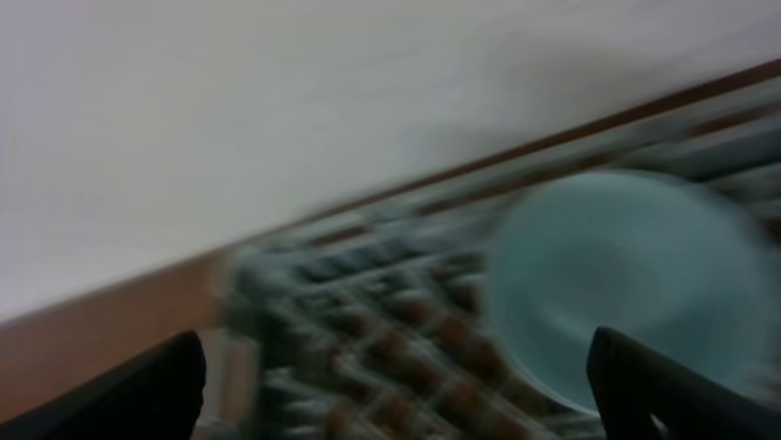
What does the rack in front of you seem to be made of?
It looks like it is made of grey plastic or coated wire.
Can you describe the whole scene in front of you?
A round, light-blue dish sits in a grey rack with a grid-like pattern, on a brown surface. Behind it is a plain, pale wall or backdrop. The view is blurry, and the dark tips of my gripper show at the bottom corners.
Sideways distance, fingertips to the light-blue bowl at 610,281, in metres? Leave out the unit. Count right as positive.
0.167
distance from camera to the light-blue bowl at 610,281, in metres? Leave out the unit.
0.296
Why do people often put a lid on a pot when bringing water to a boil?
A lid traps heat and steam, so the water boils sooner.
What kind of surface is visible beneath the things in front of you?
A brown, possibly wooden surface
